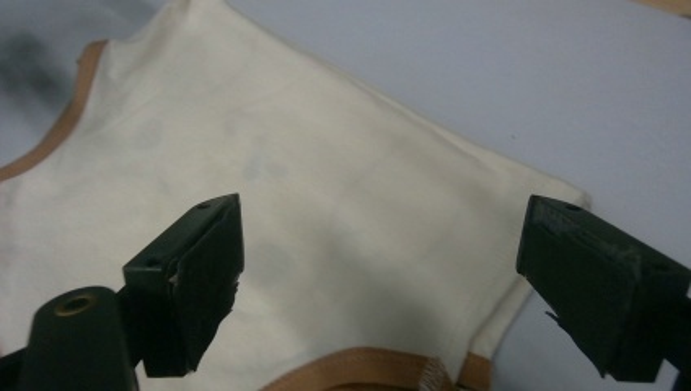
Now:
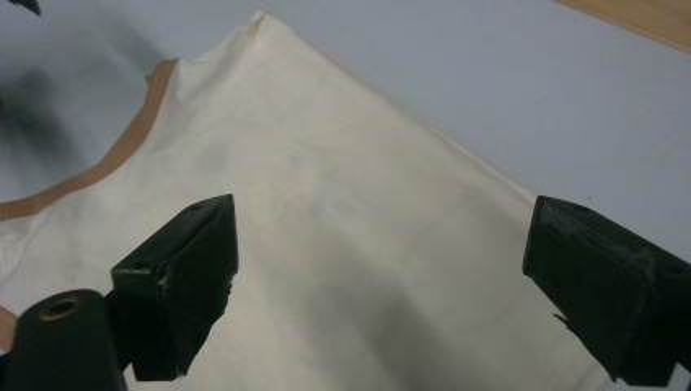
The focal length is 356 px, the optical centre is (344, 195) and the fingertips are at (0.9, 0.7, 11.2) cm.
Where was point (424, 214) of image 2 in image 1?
[354, 166]
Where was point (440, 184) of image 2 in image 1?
[369, 137]
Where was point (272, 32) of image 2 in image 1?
[204, 6]
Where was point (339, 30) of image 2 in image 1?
out of view
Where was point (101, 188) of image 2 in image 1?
[36, 174]
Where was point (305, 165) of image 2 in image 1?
[239, 132]
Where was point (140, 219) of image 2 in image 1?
[77, 199]
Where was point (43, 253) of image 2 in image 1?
out of view
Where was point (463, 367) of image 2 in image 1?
[391, 305]
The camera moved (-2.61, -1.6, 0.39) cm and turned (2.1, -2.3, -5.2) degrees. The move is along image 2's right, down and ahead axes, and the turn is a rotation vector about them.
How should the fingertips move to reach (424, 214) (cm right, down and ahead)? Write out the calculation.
Same point in image 1: (354, 166)
Lens distortion: small
Corrected for the turn = (354, 166) rotated by (-2.1, 2.3, 5.2) degrees = (370, 181)
Parallax in x = 370 - 424 = -54 px
Pixels from centre = 370 - 344 = 26 px
Depth = (focal length * move right - pixels from centre * move ahead) / parallax = (356 * (-2.61) - 26 * 0.39) / (-54) = (-929.16 - 10.14) / (-54) = -939.3 / (-54) = 17.4 cm
Right of the camera = (x - centre x) * depth / focal length = (424 - 344) * 17.4 / 356 = 3.9 cm
Down from the camera = (y - centre y) * depth / focal length = (214 - 195) * 17.4 / 356 = 0.9 cm
From the fingertips = (right, down, depth) - fingertips = (3.9, 0.9, 17.4) - (0.9, 0.7, 11.2) = (3.0, 0.2, 6.2) cm
Between the fingers? no
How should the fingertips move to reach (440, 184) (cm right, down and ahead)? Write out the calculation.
Same point in image 1: (369, 137)
Lens distortion: small
Corrected for the turn = (369, 137) rotated by (-2.1, 2.3, 5.2) degrees = (388, 153)
Parallax in x = 388 - 440 = -52 px
Pixels from centre = 388 - 344 = 44 px
Depth = (focal length * move right - pixels from centre * move ahead) / parallax = (356 * (-2.61) - 44 * 0.39) / (-52) = (-929.16 - 17.16) / (-52) = -946.32 / (-52) = 18.2 cm
Right of the camera = (x - centre x) * depth / focal length = (440 - 344) * 18.2 / 356 = 4.9 cm
Down from the camera = (y - centre y) * depth / focal length = (184 - 195) * 18.2 / 356 = -0.6 cm
From the fingertips = (right, down, depth) - fingertips = (4.9, -0.6, 18.2) - (0.9, 0.7, 11.2) = (4.0, -1.3, 7.0) cm
Between the fingers? no
